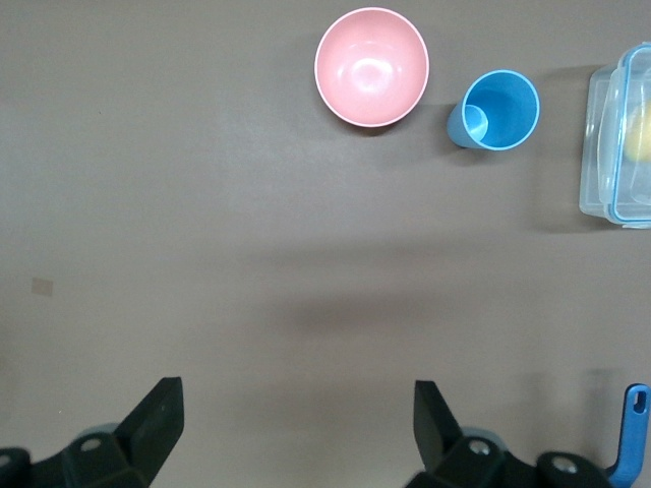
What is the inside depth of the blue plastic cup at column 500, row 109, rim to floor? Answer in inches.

3.8

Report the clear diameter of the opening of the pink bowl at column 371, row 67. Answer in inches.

4.9

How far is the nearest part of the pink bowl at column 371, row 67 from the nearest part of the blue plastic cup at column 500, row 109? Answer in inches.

1.5

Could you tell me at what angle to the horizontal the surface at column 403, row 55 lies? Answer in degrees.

45

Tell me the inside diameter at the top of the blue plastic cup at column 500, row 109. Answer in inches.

3.0

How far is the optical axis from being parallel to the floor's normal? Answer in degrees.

8

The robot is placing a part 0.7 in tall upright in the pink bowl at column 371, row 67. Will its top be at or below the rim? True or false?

True

